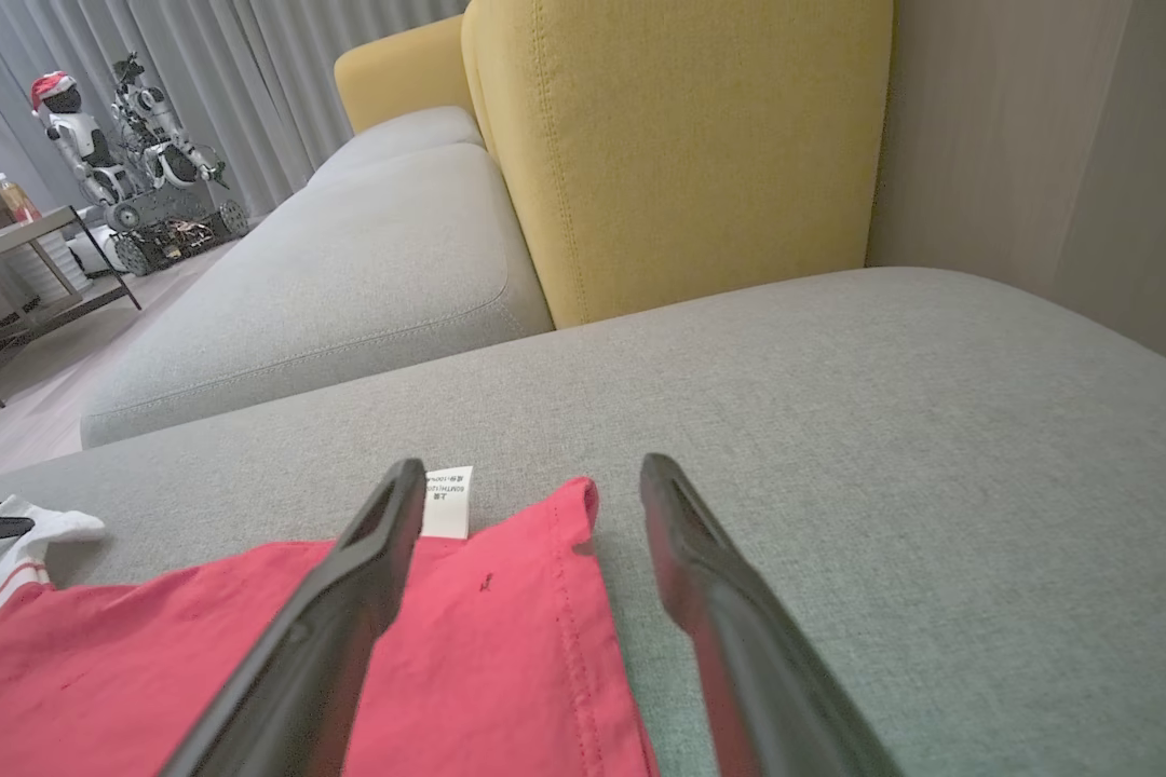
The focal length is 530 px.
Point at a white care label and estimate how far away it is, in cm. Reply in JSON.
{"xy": [446, 481], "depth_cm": 22.6}
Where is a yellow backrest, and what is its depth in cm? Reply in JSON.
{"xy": [681, 114], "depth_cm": 41.0}
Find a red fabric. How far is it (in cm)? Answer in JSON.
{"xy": [72, 692], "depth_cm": 20.5}
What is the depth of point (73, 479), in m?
0.369
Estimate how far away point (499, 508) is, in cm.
23.8
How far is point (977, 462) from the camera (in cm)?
20.7
